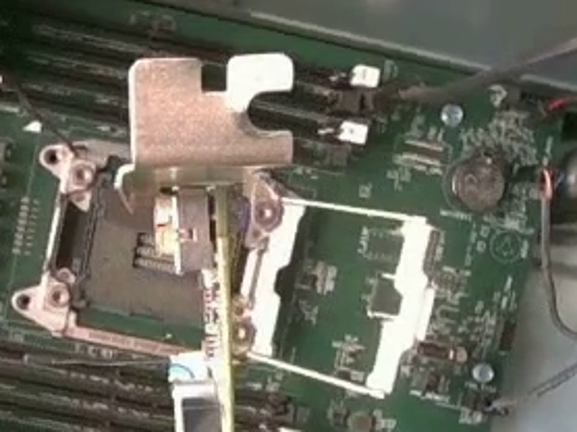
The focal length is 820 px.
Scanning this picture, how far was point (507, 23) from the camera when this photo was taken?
277mm

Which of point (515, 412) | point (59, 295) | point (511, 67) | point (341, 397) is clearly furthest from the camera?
point (515, 412)

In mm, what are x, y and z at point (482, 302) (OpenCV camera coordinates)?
(75, 35, 334)

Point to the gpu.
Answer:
(229, 426)

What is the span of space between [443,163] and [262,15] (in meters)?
0.089

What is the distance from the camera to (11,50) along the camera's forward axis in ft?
0.983

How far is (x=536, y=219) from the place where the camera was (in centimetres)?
33.9

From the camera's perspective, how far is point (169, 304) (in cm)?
30.8

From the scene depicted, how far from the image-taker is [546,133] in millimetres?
340

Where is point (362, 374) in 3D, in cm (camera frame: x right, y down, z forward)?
(2.8, 6.2, 32.3)

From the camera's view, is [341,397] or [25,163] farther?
[341,397]

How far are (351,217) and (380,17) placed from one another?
7.4 cm

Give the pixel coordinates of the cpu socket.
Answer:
[121, 250]

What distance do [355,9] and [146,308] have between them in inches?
5.07

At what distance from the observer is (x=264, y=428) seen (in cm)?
31.0

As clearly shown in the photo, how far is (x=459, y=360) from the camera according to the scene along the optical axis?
12.69 inches

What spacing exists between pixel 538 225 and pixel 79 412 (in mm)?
192

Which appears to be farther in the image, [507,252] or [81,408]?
[507,252]

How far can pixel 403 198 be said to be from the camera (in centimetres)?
32.9
